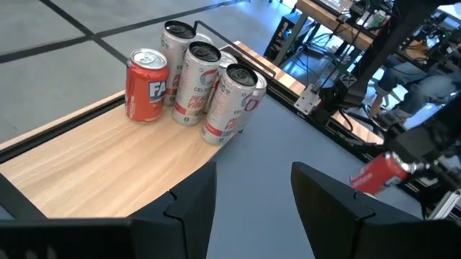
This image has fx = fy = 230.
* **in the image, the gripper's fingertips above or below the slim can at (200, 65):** Below.
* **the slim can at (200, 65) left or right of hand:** Left.
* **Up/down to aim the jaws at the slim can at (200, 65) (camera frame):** Up.
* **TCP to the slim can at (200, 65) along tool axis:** 12 inches.
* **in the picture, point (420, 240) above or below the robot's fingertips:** Below.
